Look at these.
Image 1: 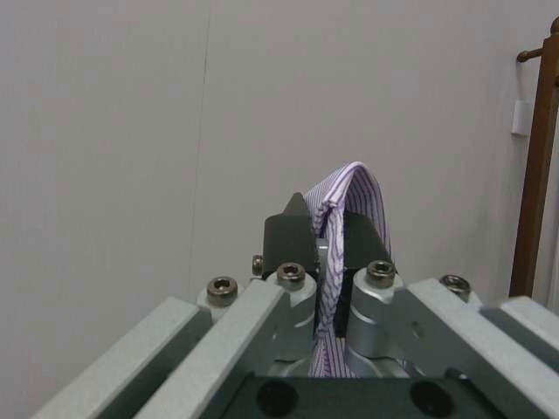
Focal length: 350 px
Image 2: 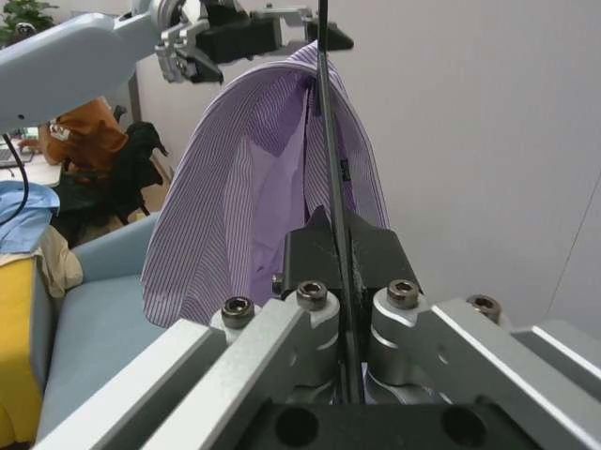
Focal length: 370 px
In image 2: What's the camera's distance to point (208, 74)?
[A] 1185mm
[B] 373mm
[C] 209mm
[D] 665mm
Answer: [B] 373mm
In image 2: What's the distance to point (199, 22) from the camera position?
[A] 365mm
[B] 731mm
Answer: [A] 365mm
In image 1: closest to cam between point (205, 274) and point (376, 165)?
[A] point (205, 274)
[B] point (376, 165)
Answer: [A] point (205, 274)
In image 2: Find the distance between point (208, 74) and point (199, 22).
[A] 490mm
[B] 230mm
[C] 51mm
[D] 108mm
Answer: [C] 51mm
